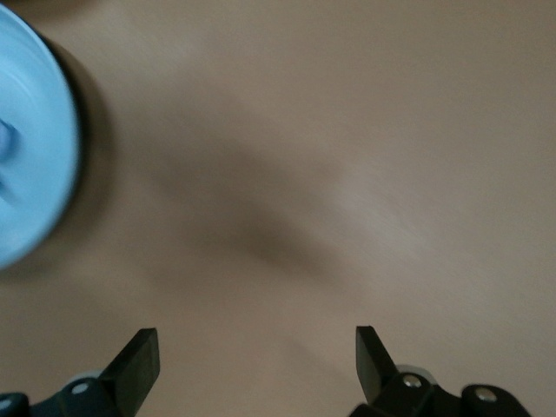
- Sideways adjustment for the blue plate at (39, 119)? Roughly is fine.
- 17 cm to the left
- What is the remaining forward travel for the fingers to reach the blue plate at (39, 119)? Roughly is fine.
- Approximately 10 cm
